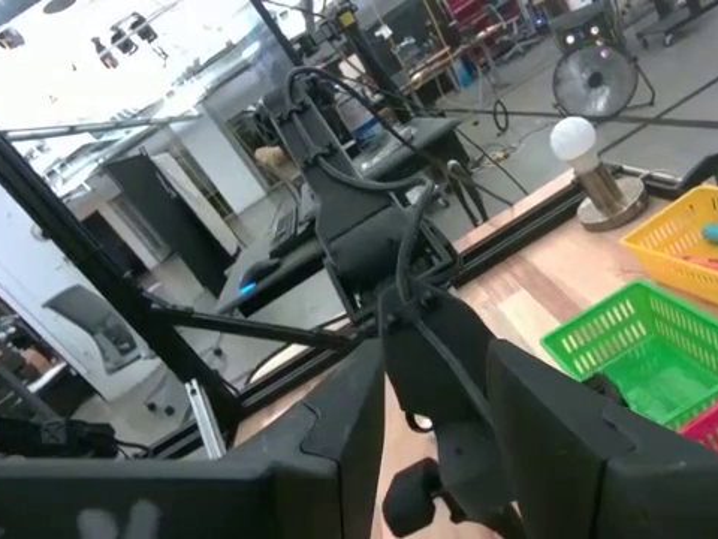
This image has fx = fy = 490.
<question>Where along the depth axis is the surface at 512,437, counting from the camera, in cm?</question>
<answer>Approx. 8.7cm</answer>
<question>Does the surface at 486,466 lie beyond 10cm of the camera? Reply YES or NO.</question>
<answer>YES</answer>
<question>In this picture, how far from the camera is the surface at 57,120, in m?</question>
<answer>Approx. 3.793m</answer>
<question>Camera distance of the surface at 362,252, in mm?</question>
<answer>Approx. 333mm</answer>
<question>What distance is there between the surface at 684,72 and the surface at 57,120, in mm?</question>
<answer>Approx. 4585mm</answer>
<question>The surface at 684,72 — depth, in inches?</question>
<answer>Approx. 126.9in</answer>
